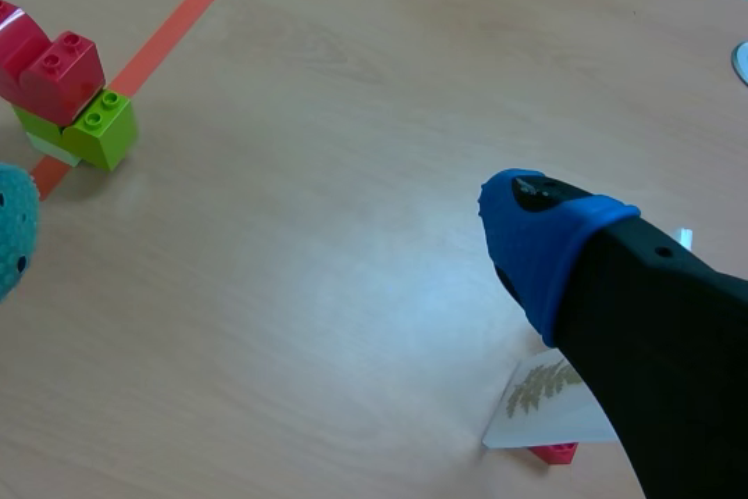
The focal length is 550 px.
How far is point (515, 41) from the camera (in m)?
0.472
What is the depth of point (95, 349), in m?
0.304
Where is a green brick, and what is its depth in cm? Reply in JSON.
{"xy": [35, 124], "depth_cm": 32.8}
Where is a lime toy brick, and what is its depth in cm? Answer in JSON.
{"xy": [100, 136], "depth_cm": 31.0}
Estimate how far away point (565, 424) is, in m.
0.232
